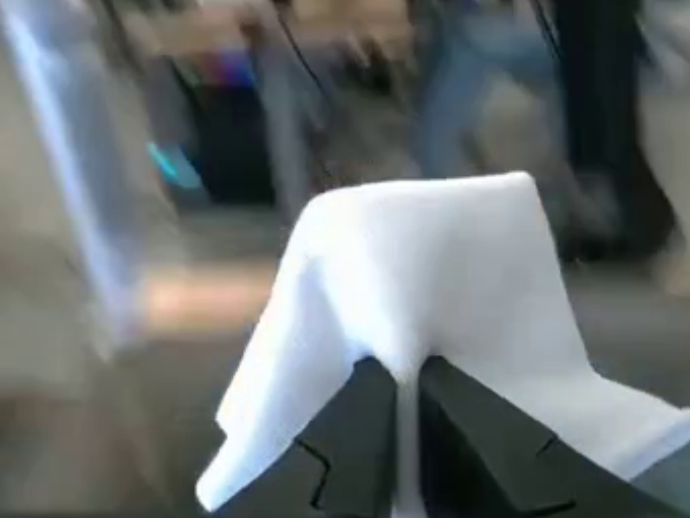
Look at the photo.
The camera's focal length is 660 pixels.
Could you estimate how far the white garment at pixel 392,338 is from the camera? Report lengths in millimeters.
Maybe 102 millimeters.
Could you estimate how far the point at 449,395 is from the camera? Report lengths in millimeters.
Maybe 86 millimeters.
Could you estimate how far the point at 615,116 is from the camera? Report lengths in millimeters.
Maybe 628 millimeters.
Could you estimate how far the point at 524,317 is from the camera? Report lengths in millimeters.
Maybe 114 millimeters.
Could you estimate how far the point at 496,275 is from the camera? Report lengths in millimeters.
Maybe 113 millimeters.
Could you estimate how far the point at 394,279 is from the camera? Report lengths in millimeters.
Maybe 104 millimeters.
